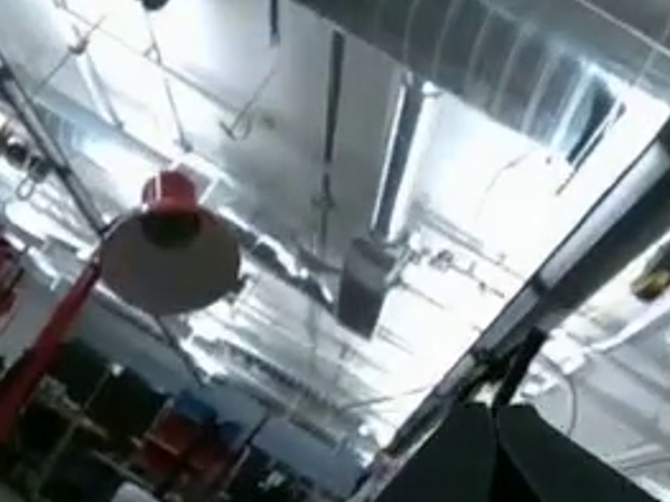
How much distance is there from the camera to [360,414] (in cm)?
498.0

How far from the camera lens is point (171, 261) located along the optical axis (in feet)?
2.624

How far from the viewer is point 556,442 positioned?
0.283 feet

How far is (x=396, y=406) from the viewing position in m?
4.971

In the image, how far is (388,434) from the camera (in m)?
4.919
